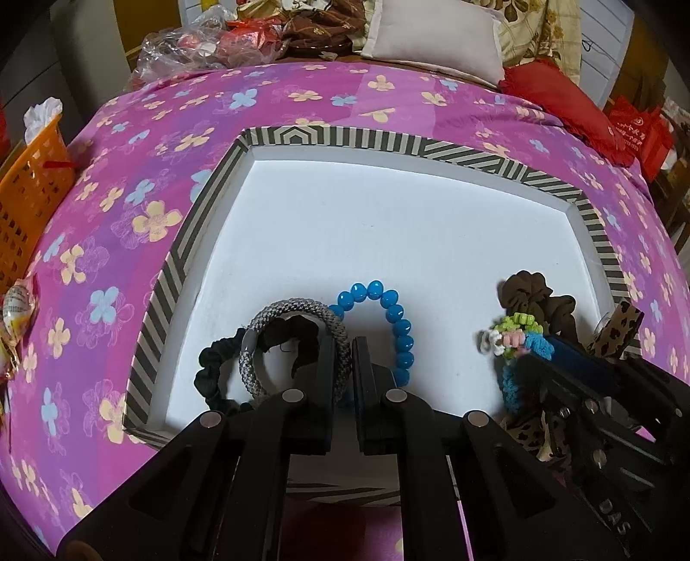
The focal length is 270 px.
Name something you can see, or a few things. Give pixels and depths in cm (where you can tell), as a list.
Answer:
- brown scrunchie [530, 294]: 13.6 cm
- blue knit hair tie [535, 345]
- leopard-print band [621, 332]
- white pillow [436, 39]
- grey braided bracelet [276, 314]
- tray [327, 138]: 18.8 cm

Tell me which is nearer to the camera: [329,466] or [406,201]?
[329,466]

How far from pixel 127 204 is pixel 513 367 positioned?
0.341 metres

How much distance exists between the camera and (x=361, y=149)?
0.635 feet

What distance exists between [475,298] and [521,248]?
0.071m

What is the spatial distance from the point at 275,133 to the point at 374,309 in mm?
157

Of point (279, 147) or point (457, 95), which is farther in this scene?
point (457, 95)

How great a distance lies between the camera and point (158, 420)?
105 millimetres

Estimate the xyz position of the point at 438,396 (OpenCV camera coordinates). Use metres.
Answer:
(0.052, 0.061, 0.126)

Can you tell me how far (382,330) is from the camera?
0.470 ft

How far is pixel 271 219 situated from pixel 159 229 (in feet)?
0.327

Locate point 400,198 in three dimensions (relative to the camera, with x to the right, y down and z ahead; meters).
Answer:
(0.045, -0.063, 0.190)

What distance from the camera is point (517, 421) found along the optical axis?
0.347ft

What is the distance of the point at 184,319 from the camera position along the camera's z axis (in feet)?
0.449

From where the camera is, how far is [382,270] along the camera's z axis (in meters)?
0.161

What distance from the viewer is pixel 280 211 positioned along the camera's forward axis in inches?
7.14

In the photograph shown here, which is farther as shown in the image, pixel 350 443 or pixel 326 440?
pixel 350 443

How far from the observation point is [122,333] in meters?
0.137
